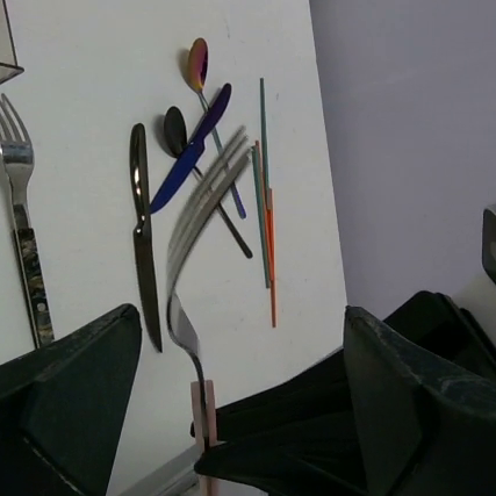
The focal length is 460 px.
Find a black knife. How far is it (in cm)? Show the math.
Position in the image: (139, 162)
Opposite edges: (134, 126), (151, 340)
Size in the image = √((151 − 134)² + (340 − 126)²) = 215 px
Physical size ≈ 20.1 cm
Depth = focal length × physical size / size in the image = 460 × 20.1 / 215 = 43.0 cm
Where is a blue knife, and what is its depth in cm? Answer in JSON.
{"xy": [193, 150], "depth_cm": 49.0}
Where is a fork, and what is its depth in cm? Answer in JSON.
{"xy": [15, 144], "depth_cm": 31.4}
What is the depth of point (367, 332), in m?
0.115
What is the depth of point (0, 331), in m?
0.313
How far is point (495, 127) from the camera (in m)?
0.727
